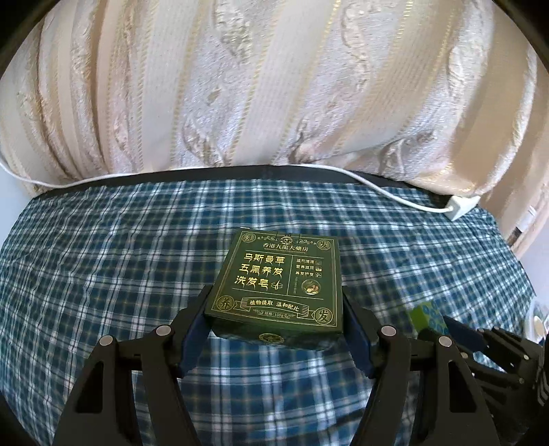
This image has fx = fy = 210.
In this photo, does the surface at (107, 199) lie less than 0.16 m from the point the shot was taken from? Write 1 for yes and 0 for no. 0
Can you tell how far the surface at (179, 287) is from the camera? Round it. 0.18 m
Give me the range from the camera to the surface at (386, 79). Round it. 0.22 m
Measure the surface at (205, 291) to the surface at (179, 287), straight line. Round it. 0.09 m
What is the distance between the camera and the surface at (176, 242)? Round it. 0.21 m
